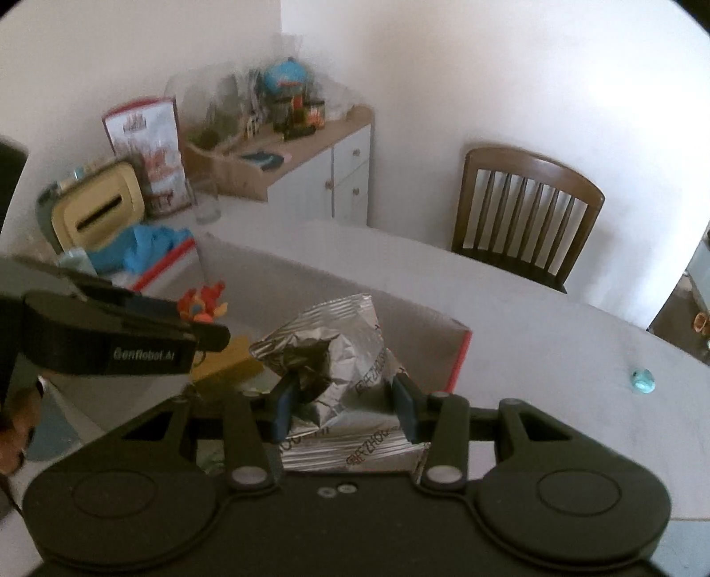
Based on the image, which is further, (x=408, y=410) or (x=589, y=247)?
(x=589, y=247)

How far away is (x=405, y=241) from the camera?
48.2cm

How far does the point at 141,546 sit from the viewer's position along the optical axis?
0.104ft

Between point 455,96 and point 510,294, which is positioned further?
point 455,96

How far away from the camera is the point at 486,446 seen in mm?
259

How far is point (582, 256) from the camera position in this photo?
0.948m

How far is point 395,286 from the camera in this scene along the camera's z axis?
41.3cm

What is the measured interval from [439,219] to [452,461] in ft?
3.757

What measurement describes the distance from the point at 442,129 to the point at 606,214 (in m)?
0.615

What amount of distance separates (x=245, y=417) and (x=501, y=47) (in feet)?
3.434

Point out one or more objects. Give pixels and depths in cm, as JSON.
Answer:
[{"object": "box", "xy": [459, 360], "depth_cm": 20.4}, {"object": "crumpled silver foil packet", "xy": [329, 351], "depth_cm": 12.5}]

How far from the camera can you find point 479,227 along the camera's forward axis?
97.5cm

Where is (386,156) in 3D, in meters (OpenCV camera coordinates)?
(0.125, -0.498, 1.043)

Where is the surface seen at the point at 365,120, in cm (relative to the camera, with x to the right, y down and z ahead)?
(5.2, -57.7, 93.0)

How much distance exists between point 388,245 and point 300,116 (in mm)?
582

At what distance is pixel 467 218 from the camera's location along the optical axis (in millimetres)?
958

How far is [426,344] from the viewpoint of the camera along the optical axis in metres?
0.249

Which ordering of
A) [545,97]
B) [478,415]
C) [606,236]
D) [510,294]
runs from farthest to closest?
[606,236] → [545,97] → [510,294] → [478,415]
